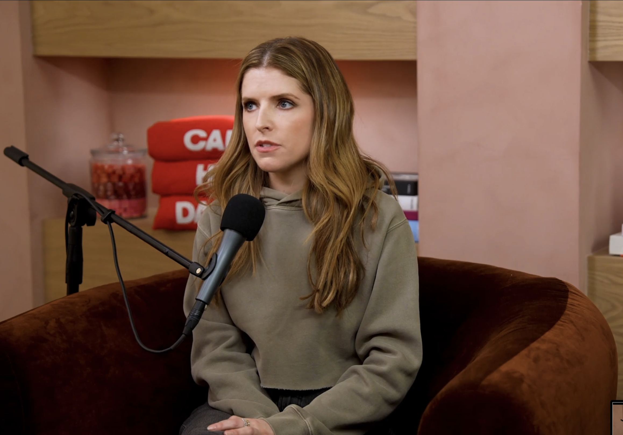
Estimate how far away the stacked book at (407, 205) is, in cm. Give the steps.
Opposite edges: (415, 173), (415, 242)
Actual size across the view ≈ 14.3 cm
Size in the image = 242 - 173 = 69 px
Focal length ≈ 1510 px
Depth = focal length · actual size / size in the image = 1510 · 14.3 / 69 = 312.9 cm
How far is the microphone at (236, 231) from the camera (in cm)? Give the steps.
Opposite edges: (245, 194), (188, 334)
Actual size across the view ≈ 20.8 cm
Size in the image = √((245 - 188)² + (334 - 194)²) = 151 px
Depth = focal length · actual size / size in the image = 1510 · 20.8 / 151 = 208.0 cm
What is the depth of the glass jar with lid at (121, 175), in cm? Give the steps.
Opposite edges: (120, 133), (120, 216)
Actual size across the view ≈ 17.5 cm
Size in the image = 216 - 133 = 83 px
Depth = focal length · actual size / size in the image = 1510 · 17.5 / 83 = 318.4 cm
